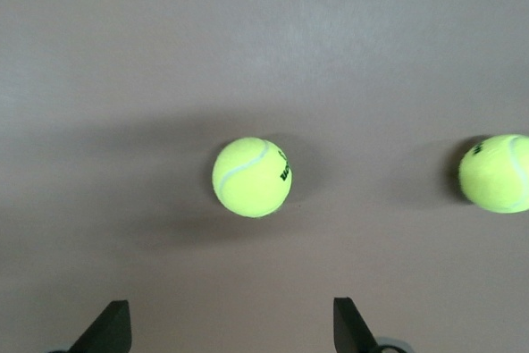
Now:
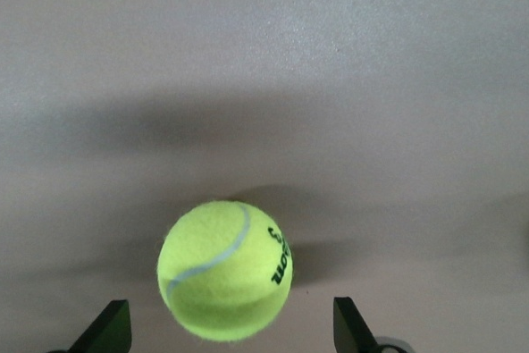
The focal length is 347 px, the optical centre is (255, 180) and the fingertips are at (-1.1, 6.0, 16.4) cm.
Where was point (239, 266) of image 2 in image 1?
[263, 165]
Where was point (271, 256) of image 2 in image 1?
[279, 165]
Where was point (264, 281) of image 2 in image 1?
[276, 177]
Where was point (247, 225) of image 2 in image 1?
[266, 147]
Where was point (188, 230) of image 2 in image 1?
[235, 148]
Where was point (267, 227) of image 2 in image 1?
[278, 150]
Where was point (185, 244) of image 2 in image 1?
[232, 155]
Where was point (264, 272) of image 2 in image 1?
[276, 169]
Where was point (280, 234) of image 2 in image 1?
[284, 156]
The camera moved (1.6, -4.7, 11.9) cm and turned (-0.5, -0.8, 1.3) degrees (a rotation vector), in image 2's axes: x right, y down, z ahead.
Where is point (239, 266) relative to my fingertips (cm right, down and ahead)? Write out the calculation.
In image 1: (263, 165)
Lens distortion: small
Corrected for the turn = (263, 165) rotated by (0.5, 0.8, -1.3) degrees = (267, 162)
Parallax in y = 162 - 266 = -104 px
Pixels from centre = 162 - 180 = -18 px
Depth = (focal length * move down - pixels from centre * move ahead) / parallax = (347 * (-4.7) - (-18) * 11.9) / (-104) = (-1630.9 - (-214.2)) / (-104) = -1416.7 / (-104) = 13.6 cm
Right of the camera = (x - centre x) * depth / focal length = (239 - 255) * 13.6 / 347 = -0.6 cm
Down from the camera = (y - centre y) * depth / focal length = (266 - 180) * 13.6 / 347 = 3.4 cm
Offset = (right, down, depth) - fingertips = (-0.6, 3.4, 13.6) - (-1.1, 6.0, 16.4) = (0.5, -2.6, -2.8) cm
Between the fingers? no
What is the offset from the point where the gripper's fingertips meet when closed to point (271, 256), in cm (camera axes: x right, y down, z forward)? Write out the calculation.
In image 1: (279, 165)
Lens distortion: small
Corrected for the turn = (279, 165) rotated by (0.5, 0.8, -1.3) degrees = (284, 161)
Parallax in y = 161 - 256 = -95 px
Pixels from centre = 161 - 180 = -19 px
Depth = (focal length * move down - pixels from centre * move ahead) / parallax = (347 * (-4.7) - (-19) * 11.9) / (-95) = (-1630.9 - (-226.1)) / (-95) = -1404.8 / (-95) = 14.8 cm
Right of the camera = (x - centre x) * depth / focal length = (271 - 255) * 14.8 / 347 = 0.7 cm
Down from the camera = (y - centre y) * depth / focal length = (256 - 180) * 14.8 / 347 = 3.2 cm
Offset = (right, down, depth) - fingertips = (0.7, 3.2, 14.8) - (-1.1, 6.0, 16.4) = (1.8, -2.8, -1.6) cm
Between the fingers? no
